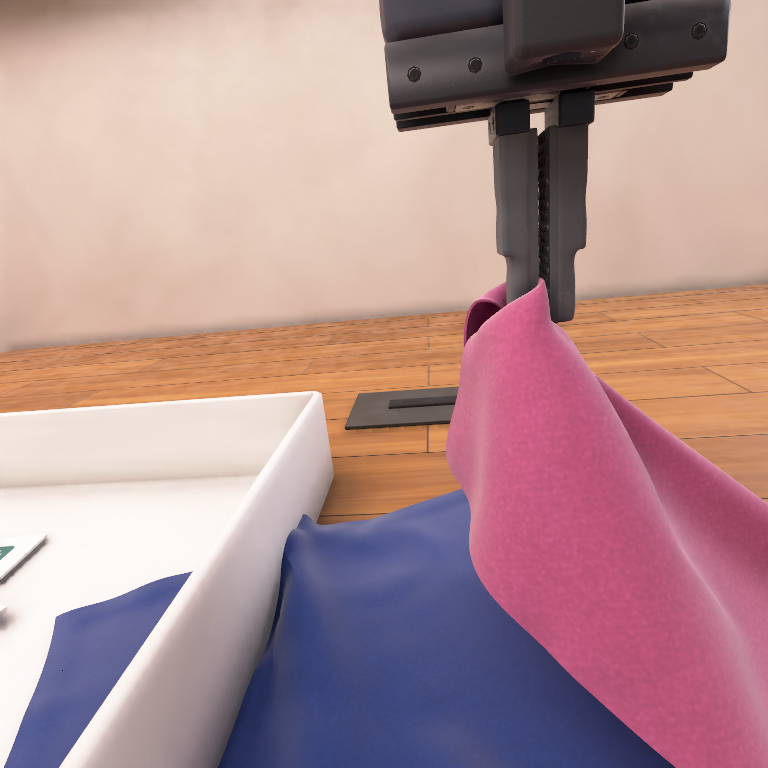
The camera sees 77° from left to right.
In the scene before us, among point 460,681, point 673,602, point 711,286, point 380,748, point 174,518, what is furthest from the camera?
point 711,286

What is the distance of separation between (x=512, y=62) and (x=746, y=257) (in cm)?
134.4

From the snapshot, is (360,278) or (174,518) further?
(360,278)

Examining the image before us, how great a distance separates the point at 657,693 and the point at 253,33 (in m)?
1.385

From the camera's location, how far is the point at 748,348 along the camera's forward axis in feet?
2.362

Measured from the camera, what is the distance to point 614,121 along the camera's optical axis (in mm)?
1109

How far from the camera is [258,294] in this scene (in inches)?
51.63

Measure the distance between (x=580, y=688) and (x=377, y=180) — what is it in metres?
1.167

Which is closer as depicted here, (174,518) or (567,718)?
(567,718)

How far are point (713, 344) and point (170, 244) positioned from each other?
1.254 meters

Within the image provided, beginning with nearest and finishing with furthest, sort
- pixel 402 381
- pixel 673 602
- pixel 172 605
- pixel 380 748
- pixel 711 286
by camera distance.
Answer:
pixel 673 602 < pixel 172 605 < pixel 380 748 < pixel 402 381 < pixel 711 286

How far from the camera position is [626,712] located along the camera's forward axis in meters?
0.167

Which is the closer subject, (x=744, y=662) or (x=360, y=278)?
(x=744, y=662)

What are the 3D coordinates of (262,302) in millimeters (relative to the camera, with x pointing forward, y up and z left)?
(1317, 223, 333)

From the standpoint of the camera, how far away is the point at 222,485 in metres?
0.466

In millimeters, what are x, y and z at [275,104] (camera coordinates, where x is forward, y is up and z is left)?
(1161, 675, 262)

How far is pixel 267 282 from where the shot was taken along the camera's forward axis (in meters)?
1.299

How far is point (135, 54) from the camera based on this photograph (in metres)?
1.155

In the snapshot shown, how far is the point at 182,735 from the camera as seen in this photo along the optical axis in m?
0.186

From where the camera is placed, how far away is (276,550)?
300 mm

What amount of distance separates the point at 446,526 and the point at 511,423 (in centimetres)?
20.7

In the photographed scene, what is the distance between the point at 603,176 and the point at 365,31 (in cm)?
64.7

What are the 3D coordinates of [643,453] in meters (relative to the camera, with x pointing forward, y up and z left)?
(0.215, -0.031, -0.116)
